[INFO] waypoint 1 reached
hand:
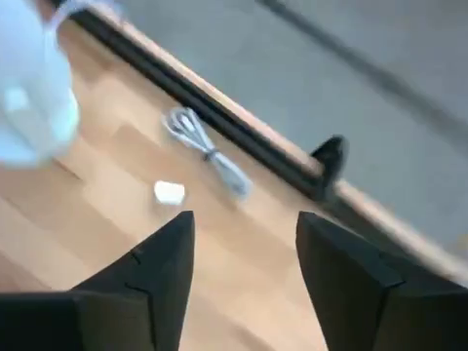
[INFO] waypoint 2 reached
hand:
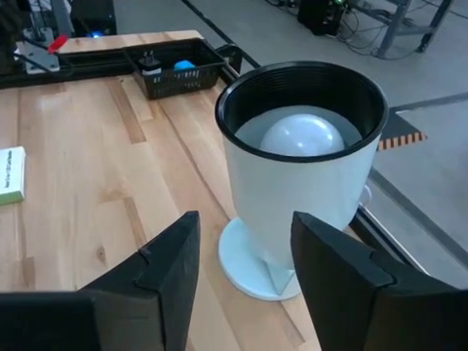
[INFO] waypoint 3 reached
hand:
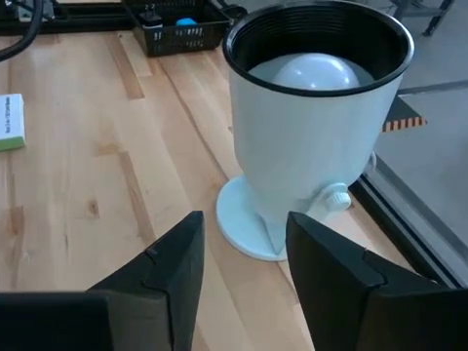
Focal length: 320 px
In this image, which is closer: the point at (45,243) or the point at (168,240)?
Comparing the point at (45,243) and the point at (168,240), the smaller distance from the camera belongs to the point at (168,240).
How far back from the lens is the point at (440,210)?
By my estimate, the point at (440,210) is 161.3cm from the camera.
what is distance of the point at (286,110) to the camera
From the lens, the point at (286,110) is about 16.8cm away.
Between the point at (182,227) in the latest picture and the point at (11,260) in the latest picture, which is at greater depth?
Given the point at (182,227) in the latest picture and the point at (11,260) in the latest picture, the farther one from the lens is the point at (11,260) in the latest picture.
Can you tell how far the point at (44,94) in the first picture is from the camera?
From the lens, the point at (44,94) in the first picture is about 22.7cm away.
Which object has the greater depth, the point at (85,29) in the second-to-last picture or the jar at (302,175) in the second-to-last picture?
For the point at (85,29) in the second-to-last picture versus the jar at (302,175) in the second-to-last picture, the deeper object is the point at (85,29) in the second-to-last picture.
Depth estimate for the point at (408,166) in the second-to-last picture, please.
Relative to the camera, the point at (408,166) in the second-to-last picture sits at a depth of 188.9cm.
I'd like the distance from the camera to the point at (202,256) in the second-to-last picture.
Seen from the camera, the point at (202,256) in the second-to-last picture lies at a depth of 33.1cm.
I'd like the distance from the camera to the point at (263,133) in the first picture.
The camera sees the point at (263,133) in the first picture at a depth of 33.7cm.
